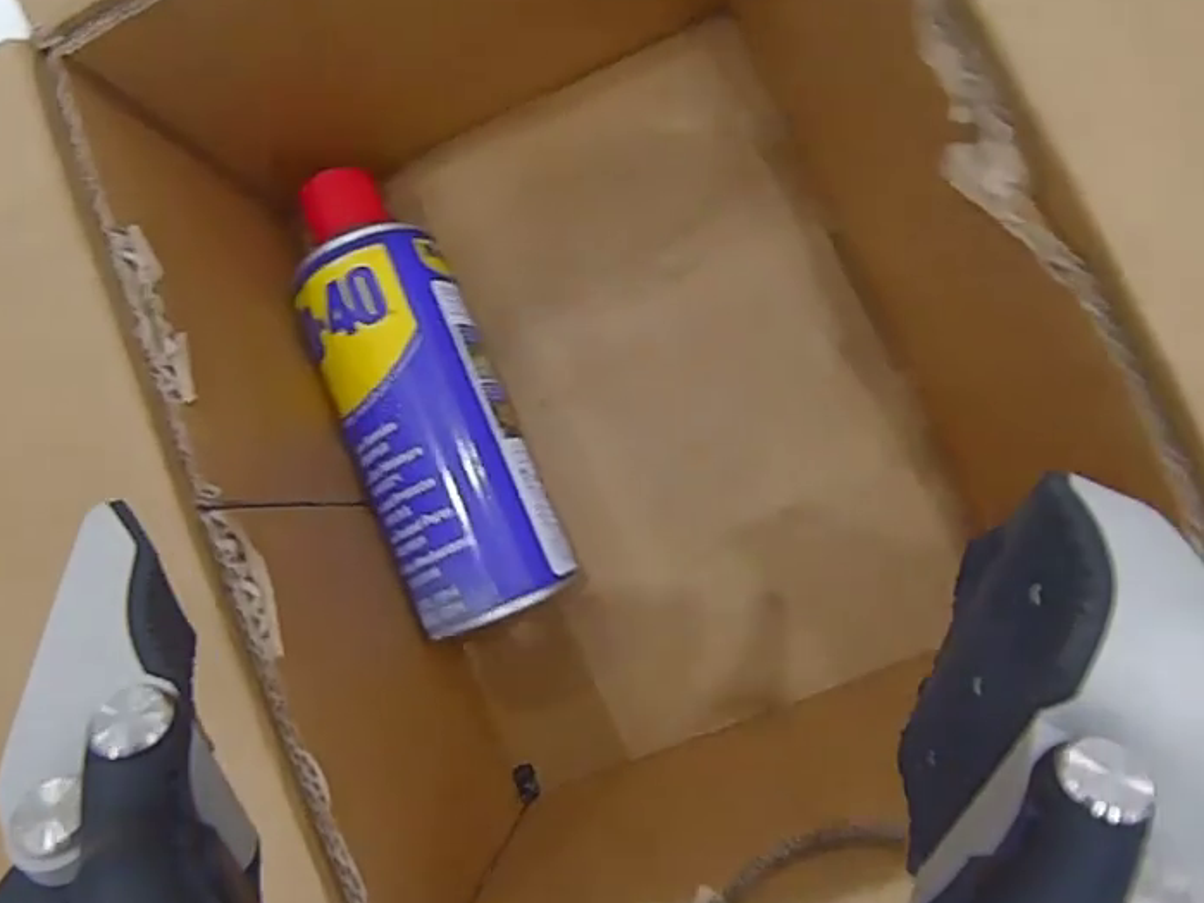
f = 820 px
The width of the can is 6.3 cm.
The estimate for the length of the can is 19.8 cm.
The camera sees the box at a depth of 18.7 cm.
